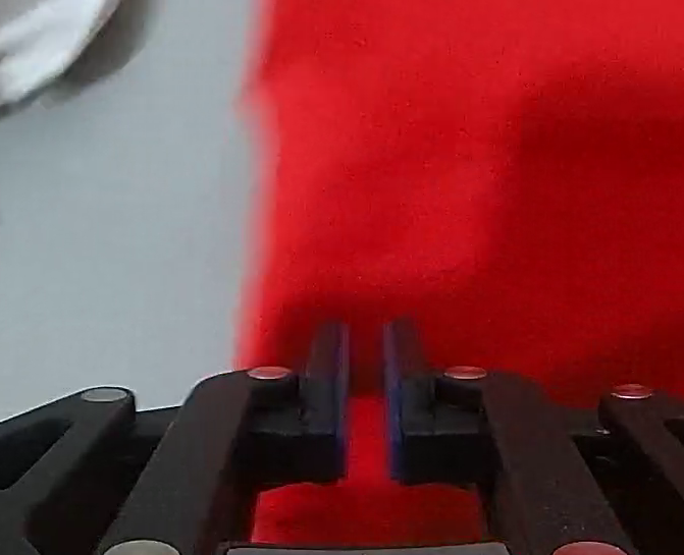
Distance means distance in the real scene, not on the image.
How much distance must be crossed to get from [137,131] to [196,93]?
0.025 metres

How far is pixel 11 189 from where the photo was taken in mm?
222

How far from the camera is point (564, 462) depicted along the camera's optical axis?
81 millimetres

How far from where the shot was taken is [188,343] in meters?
0.200

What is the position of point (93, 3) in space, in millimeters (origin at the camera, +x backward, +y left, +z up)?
(-242, 88, 93)

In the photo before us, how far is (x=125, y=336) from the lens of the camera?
7.90 inches

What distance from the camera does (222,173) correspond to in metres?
0.230

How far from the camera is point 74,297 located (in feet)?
0.672

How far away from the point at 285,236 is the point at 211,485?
0.119 m

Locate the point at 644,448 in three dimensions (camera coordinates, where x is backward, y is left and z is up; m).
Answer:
(-0.081, -0.034, -0.020)

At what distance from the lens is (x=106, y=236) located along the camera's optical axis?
21.6 centimetres

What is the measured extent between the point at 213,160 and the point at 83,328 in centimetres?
6.8

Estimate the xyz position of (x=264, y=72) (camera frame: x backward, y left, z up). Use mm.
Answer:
(-236, 25, 65)

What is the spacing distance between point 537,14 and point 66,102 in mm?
173

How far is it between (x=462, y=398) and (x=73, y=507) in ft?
0.178

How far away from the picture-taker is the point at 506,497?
7.7 centimetres

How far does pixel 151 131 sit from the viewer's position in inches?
9.33
